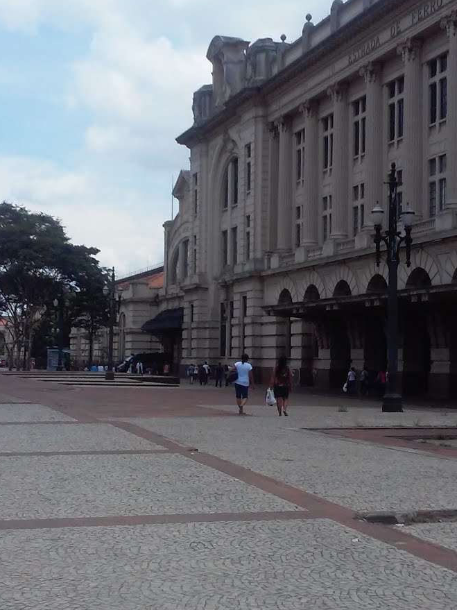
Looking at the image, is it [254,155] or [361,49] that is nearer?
[361,49]

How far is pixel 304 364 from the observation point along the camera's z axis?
5727cm

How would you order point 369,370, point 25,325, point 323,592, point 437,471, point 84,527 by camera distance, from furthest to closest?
point 25,325 > point 369,370 > point 437,471 > point 84,527 > point 323,592

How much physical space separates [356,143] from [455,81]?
11.6m

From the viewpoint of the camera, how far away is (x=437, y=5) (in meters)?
43.6

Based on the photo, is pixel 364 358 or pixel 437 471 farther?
pixel 364 358

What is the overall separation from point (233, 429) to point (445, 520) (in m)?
11.7

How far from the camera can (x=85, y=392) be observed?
1617 inches

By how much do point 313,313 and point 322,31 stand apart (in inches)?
667

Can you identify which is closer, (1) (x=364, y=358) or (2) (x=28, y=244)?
(1) (x=364, y=358)

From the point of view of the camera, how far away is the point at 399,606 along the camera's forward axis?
6.95 metres

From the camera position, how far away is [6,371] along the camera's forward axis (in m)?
80.0

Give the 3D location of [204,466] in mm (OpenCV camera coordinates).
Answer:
(-337, 2328, 14813)

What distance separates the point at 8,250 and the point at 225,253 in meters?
15.1

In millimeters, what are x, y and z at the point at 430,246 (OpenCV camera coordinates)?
(8470, -2467, 42483)

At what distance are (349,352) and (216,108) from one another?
23437 millimetres

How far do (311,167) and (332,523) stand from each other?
4844 cm

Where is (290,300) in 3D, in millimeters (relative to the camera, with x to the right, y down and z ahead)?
(3598, -246, 58775)

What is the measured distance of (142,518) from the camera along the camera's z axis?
1025 centimetres

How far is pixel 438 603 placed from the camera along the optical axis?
23.2 ft

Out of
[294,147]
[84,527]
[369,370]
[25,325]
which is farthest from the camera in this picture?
[25,325]

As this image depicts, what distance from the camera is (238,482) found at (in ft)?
42.8

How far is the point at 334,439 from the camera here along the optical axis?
66.1 feet
